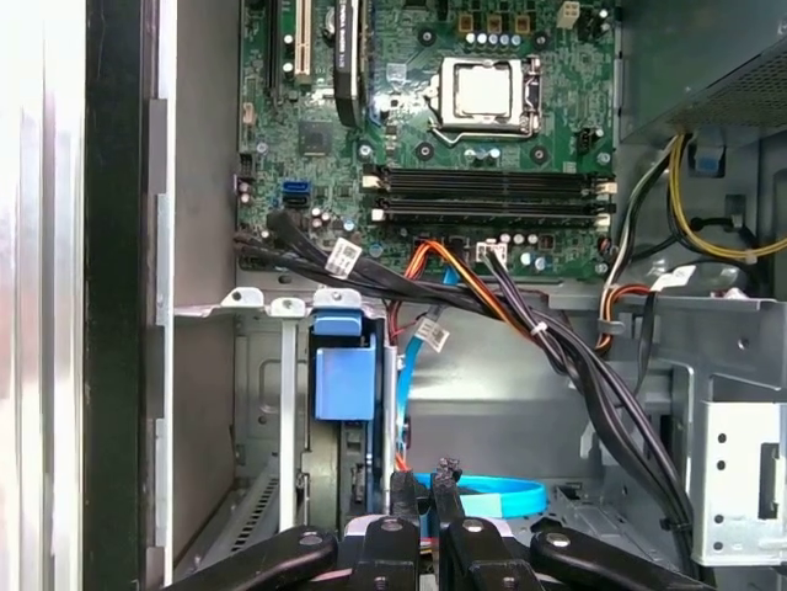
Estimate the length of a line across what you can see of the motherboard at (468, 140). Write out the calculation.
Physical size ≈ 24.5 cm
Edges: (239, 140), (612, 140)
Size in the image = 612 − 239 = 373 px
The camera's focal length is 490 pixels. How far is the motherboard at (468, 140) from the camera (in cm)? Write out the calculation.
Distance from the camera = focal length × physical size ÷ size in the image = 490 × 24.5 ÷ 373 = 32.2 cm
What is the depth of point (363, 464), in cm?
18.5
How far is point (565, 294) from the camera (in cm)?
32.9
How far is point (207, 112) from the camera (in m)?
0.254
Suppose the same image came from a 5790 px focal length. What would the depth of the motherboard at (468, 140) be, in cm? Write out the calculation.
Distance from the camera = focal length × physical size ÷ size in the image = 5790 × 24.5 ÷ 373 = 380.3 cm
